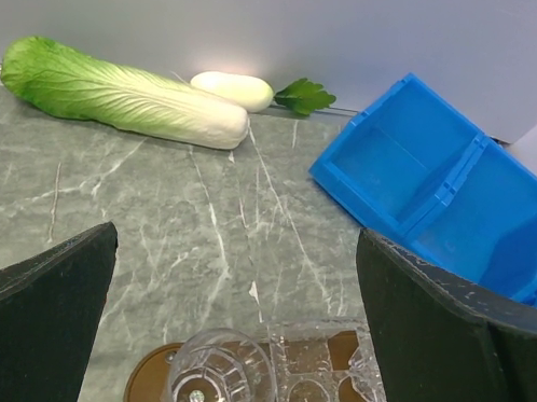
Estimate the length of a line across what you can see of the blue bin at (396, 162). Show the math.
True size ≈ 15.9 cm
Edge pixels: (354, 119), (449, 201)
Size in the image = √((449 - 354)² + (201 - 119)²) = 125 px
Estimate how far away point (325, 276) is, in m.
0.54
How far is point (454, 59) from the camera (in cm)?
67.8
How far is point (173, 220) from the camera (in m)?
0.51
